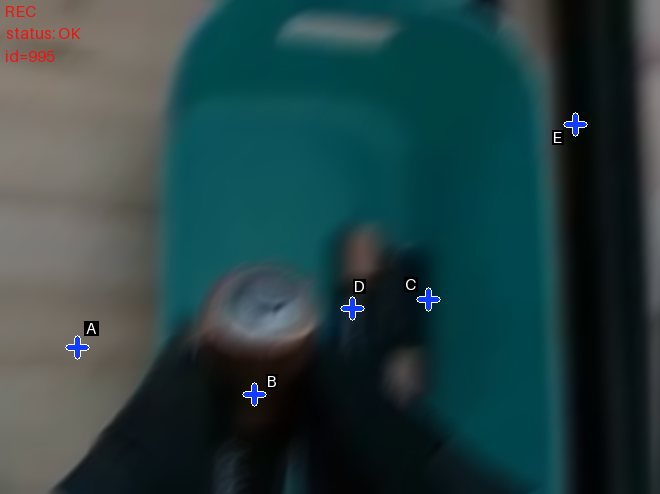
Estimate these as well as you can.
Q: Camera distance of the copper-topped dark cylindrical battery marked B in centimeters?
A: about 9.5 cm
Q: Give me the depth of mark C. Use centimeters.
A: about 26.6 cm
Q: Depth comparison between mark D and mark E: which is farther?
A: mark E
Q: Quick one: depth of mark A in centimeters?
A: about 23.1 cm
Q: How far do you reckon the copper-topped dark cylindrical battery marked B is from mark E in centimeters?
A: about 23.9 cm
